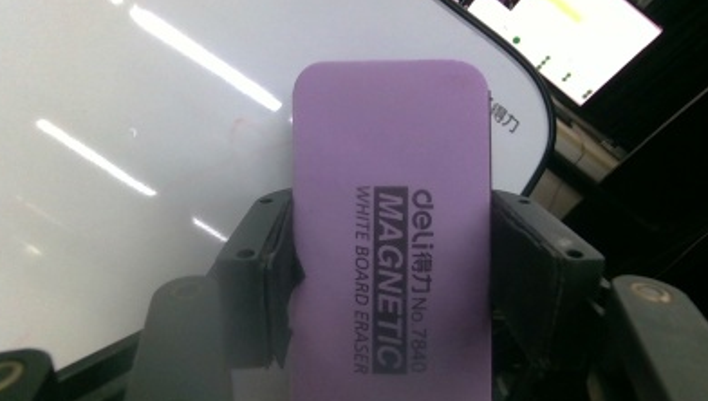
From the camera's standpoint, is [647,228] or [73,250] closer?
[73,250]

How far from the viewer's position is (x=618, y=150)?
5.748 ft

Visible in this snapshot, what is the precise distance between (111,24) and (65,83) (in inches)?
0.88

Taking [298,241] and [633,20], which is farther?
[633,20]

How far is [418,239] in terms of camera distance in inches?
3.46

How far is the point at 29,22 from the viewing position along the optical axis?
0.374 feet

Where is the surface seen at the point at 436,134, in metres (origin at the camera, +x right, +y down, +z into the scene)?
(0.018, -0.015, 0.088)

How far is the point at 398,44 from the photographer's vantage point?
0.13 m

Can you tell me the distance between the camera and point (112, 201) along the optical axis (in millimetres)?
117

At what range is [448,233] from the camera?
8.8 centimetres

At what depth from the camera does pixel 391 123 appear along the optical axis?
0.287 ft

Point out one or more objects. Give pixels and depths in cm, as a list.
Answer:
- eraser [394, 232]: 8.8 cm

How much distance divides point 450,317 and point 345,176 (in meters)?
0.04

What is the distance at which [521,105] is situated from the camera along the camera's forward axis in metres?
0.14

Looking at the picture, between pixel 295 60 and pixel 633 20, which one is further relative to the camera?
pixel 633 20

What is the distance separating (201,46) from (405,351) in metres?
0.11

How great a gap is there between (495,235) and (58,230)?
0.12 metres

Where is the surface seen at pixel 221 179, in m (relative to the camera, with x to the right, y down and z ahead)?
(-0.041, -0.007, 0.122)
